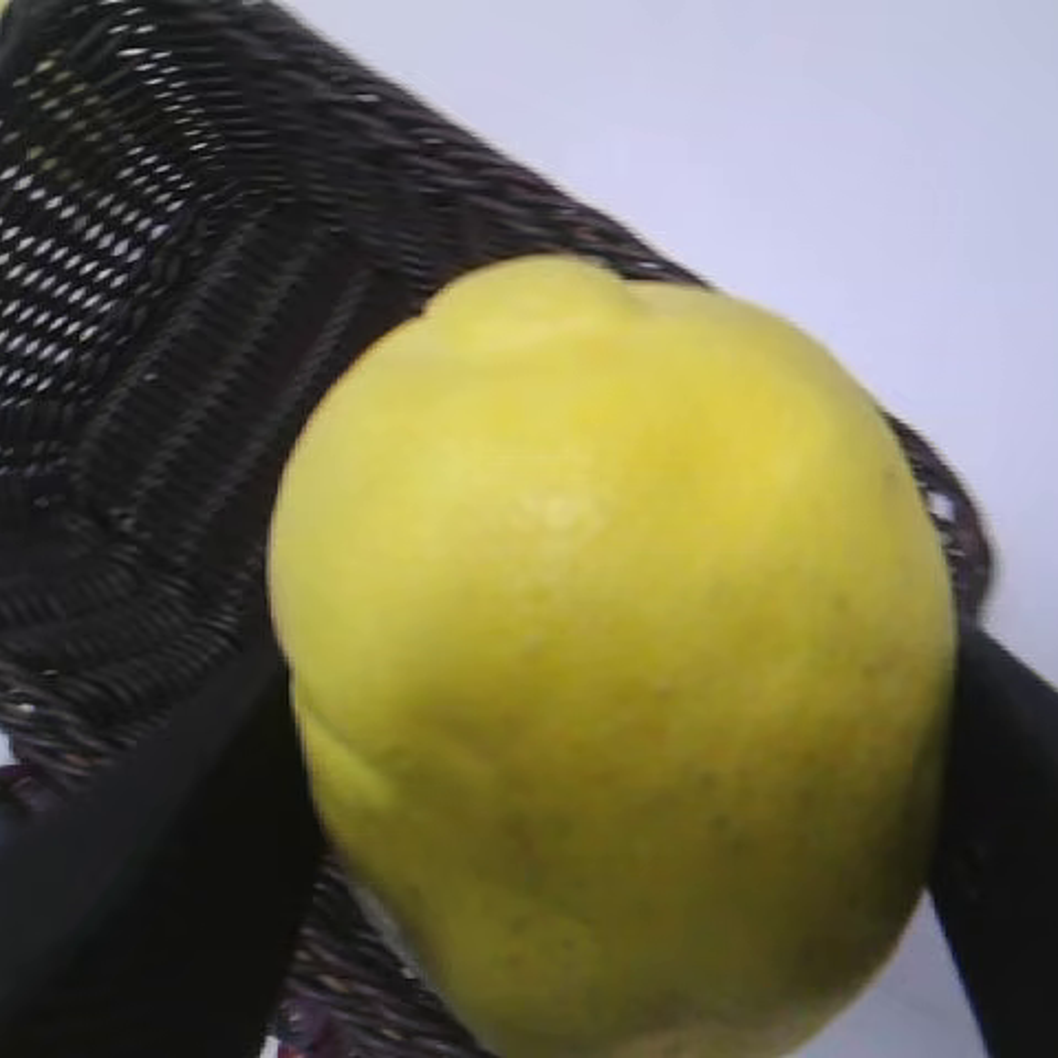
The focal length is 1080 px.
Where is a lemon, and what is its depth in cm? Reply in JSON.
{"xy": [611, 664], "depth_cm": 8.2}
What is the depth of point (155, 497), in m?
0.372
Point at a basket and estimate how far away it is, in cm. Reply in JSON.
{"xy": [126, 331], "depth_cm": 37.4}
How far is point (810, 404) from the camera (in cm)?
9.3
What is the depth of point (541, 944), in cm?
9.3
